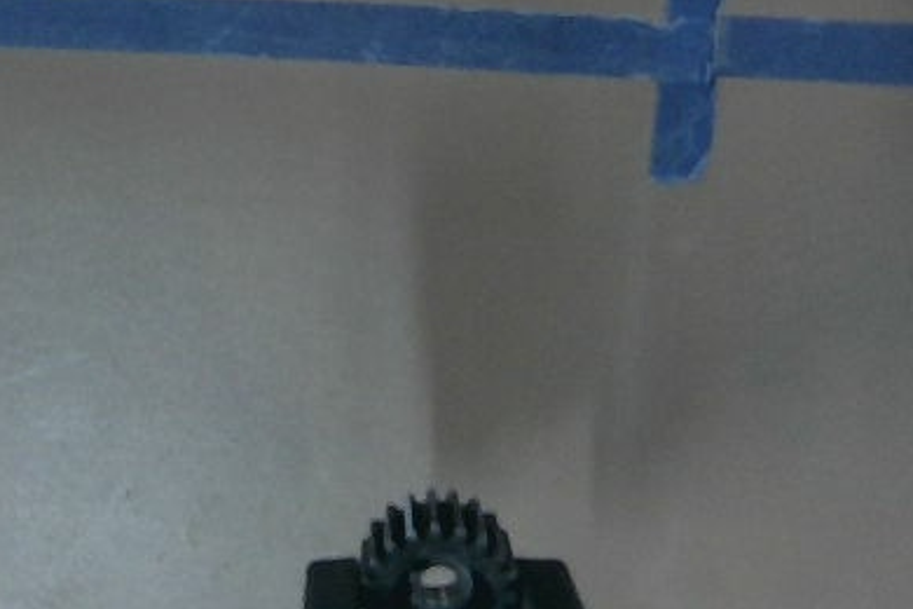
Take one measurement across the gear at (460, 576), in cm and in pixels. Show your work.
Actual span ≈ 2.1 cm
Edge pixels: (364, 582), (516, 574)
Span in the image = √((516 - 364)² + (582 - 574)²) = 152 px
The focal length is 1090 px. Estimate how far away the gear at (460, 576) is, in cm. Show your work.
Distance from the camera = focal length × actual span / span in the image = 1090 × 2.1 / 152 = 15.1 cm
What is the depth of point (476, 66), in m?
0.183
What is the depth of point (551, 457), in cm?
19.0
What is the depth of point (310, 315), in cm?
19.0
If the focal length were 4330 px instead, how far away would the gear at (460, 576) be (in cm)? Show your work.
Distance from the camera = focal length × actual span / span in the image = 4330 × 2.1 / 152 = 59.8 cm
